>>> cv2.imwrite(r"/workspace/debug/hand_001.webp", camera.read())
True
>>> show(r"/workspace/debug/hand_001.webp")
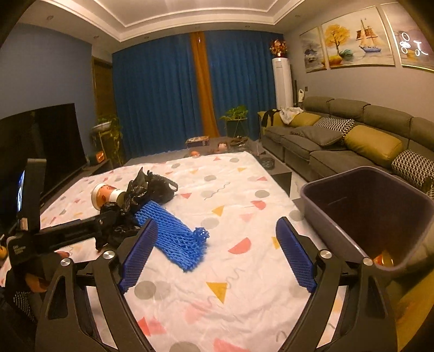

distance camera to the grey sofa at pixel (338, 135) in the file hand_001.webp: 134.1 cm
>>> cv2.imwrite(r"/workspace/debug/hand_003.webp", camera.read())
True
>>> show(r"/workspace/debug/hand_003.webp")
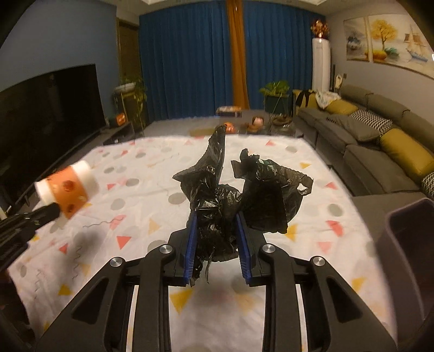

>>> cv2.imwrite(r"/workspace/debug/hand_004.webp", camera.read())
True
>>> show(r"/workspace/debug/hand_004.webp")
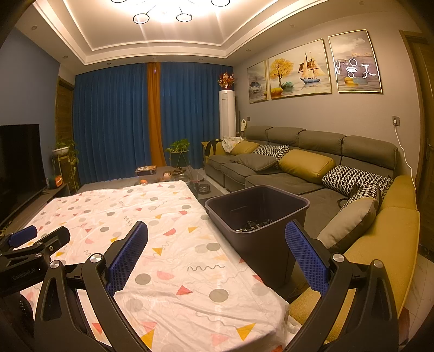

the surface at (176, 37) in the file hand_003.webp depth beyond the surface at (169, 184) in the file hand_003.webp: 185.3 cm
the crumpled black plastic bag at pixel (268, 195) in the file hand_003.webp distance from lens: 10.9 cm
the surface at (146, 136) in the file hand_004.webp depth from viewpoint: 307.9 cm
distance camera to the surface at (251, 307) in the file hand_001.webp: 13.9 cm
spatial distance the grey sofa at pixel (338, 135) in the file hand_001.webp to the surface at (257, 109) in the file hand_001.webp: 199.8 cm
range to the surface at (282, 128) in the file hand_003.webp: 76.7 cm
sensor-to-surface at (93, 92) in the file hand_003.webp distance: 129.3 cm
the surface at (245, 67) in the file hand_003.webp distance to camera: 246.5 cm
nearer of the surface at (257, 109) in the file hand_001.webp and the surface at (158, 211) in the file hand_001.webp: the surface at (158, 211) in the file hand_001.webp
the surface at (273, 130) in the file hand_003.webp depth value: 81.4 cm
